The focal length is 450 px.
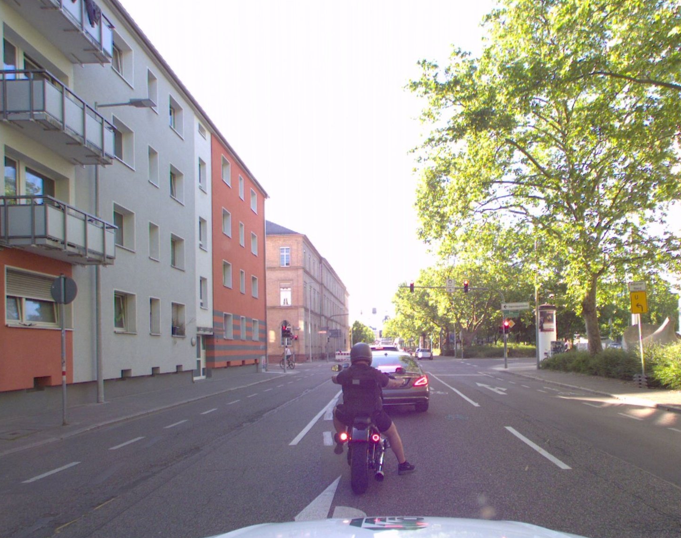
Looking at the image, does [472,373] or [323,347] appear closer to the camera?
[472,373]

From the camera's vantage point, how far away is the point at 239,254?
27464 millimetres

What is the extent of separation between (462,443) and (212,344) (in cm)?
1807

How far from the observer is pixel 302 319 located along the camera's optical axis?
1925 inches

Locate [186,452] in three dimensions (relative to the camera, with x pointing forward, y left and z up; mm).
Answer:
(7074, 2415, -2870)

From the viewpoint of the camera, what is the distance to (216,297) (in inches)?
921

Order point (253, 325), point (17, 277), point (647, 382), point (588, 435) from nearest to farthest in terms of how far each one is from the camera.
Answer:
point (588, 435) < point (17, 277) < point (647, 382) < point (253, 325)

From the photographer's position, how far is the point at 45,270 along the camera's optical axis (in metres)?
12.2

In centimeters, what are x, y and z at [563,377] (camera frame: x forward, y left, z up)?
(1876, -988, -468)

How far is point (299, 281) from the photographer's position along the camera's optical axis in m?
49.6

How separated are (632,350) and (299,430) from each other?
44.1 feet

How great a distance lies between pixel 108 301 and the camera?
14.6 m

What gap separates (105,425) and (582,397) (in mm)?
12620

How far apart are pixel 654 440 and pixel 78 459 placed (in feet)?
29.3

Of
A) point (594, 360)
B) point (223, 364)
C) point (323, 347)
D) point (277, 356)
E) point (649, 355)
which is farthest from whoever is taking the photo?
point (323, 347)

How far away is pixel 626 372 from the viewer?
15067 mm

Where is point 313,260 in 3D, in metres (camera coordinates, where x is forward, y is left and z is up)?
(57.06, 3.04, 0.76)

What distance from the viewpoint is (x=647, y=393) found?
11980 mm

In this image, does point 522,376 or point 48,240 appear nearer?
point 48,240

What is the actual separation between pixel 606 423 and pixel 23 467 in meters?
9.82

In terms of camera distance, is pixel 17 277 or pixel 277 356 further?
pixel 277 356

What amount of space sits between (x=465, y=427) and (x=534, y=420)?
180 centimetres

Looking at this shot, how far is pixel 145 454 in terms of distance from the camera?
6927 millimetres
